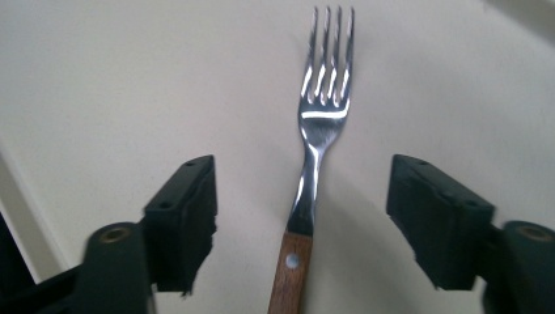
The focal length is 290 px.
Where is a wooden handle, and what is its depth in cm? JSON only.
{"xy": [292, 271], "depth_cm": 12.7}
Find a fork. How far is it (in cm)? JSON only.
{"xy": [325, 104], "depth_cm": 14.2}
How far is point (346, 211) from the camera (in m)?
0.132
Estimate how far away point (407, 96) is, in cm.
13.4
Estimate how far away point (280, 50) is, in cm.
15.3
